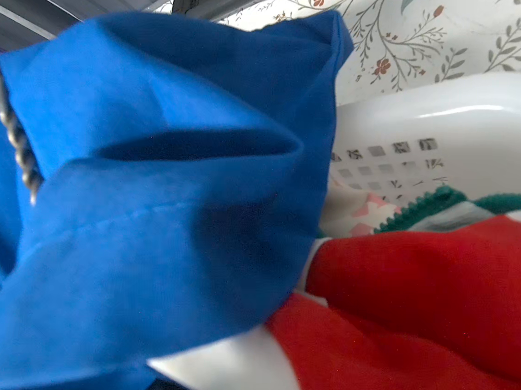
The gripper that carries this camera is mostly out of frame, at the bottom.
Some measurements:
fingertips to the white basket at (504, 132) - 6.7 cm right; 6.3 cm up; 4.2 cm forward
